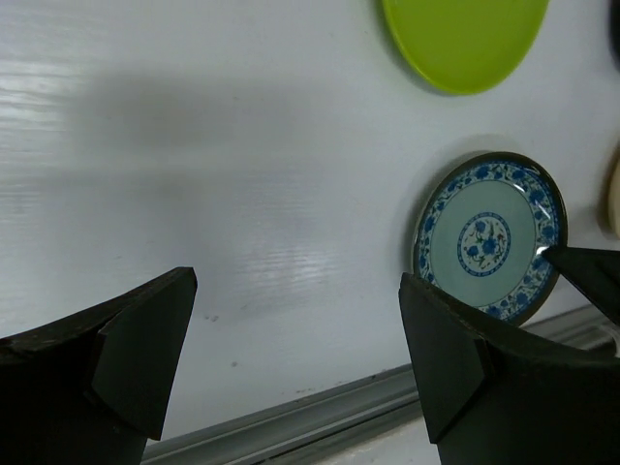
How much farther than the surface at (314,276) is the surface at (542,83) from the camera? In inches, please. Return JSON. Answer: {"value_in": 2.2}
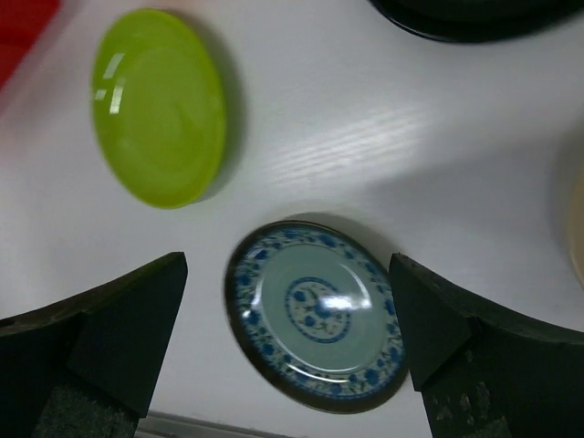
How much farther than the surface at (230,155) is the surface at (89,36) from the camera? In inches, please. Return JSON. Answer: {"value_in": 1.7}
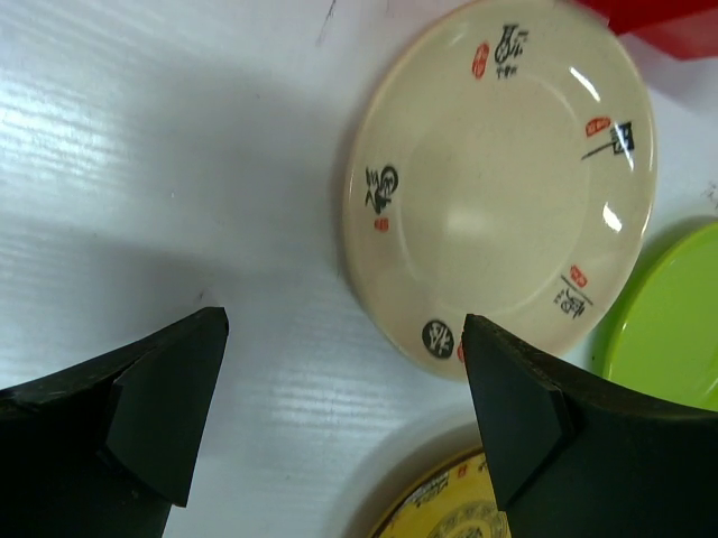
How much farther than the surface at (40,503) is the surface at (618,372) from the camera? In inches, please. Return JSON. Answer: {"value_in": 6.7}
